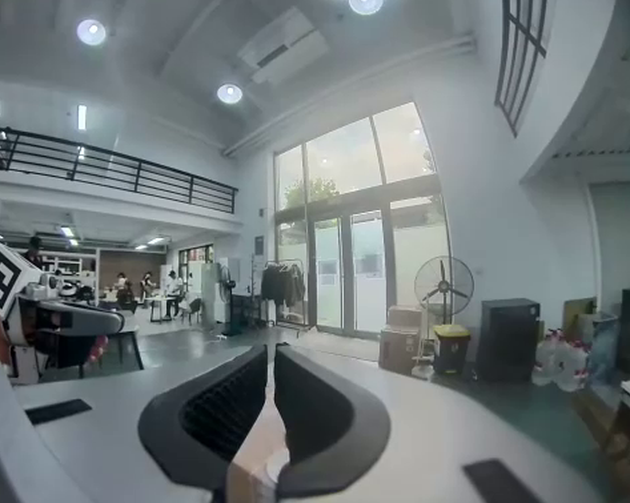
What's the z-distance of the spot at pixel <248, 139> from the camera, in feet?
approximately 14.9 ft
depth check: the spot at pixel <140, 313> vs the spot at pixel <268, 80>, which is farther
the spot at pixel <140, 313>
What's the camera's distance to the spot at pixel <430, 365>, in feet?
approximately 8.1 ft
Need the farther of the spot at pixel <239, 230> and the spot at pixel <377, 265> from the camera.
the spot at pixel <239, 230>
